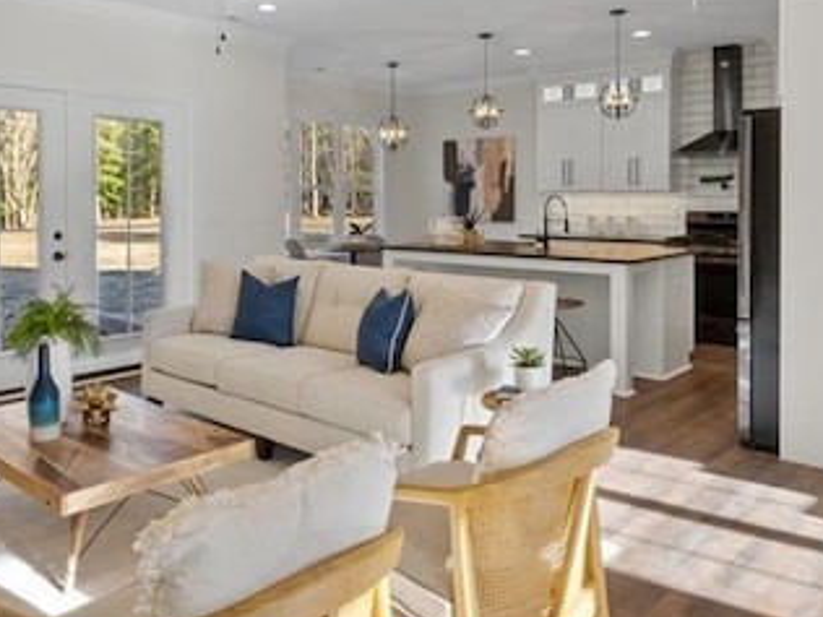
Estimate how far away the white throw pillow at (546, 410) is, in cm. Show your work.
Endpoints: (478, 450), (613, 398)
Actual size ~ 35.2 cm
Size in pixels = sqrt((613 - 478)**2 + (450 - 398)**2) = 145 px
Focal length ~ 770 px
Depth = focal length * actual size / size in pixels = 770 * 35.2 / 145 = 186.9 cm
